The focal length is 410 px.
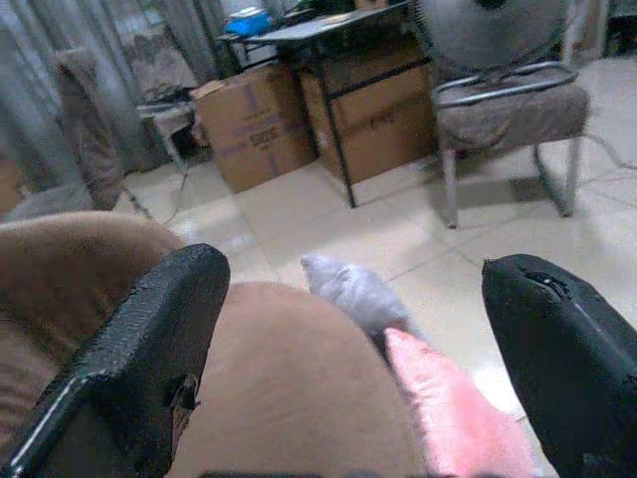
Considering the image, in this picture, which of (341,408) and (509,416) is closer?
(341,408)

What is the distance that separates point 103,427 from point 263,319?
649 mm

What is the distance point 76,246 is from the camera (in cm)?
67.6

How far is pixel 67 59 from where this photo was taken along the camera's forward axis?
1.19 m

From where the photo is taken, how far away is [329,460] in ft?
1.55

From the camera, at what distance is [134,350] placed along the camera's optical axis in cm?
6.4

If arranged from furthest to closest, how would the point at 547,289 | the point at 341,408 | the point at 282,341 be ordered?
the point at 282,341 → the point at 341,408 → the point at 547,289

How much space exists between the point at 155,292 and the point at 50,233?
727 millimetres

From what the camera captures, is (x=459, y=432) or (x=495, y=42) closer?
(x=459, y=432)

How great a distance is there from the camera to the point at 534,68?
129.5 cm

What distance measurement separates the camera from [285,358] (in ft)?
2.02

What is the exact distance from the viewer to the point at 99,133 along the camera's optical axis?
1337mm

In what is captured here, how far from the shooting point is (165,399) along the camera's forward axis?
2.71 inches

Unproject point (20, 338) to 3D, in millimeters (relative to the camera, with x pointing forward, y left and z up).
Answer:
(629, 463, -150)

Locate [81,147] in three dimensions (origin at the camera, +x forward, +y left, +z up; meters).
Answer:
(1.284, 0.757, 0.291)

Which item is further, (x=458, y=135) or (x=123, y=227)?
(x=458, y=135)

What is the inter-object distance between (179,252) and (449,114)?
4.017ft

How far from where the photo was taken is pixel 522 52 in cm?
119.6

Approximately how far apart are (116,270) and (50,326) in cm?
12.9

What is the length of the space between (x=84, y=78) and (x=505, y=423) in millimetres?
1415

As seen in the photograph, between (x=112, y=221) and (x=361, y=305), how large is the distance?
47.0cm

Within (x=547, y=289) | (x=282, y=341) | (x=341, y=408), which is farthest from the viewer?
(x=282, y=341)

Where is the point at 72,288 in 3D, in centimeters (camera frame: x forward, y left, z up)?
(67.3, 41.1, -7.9)
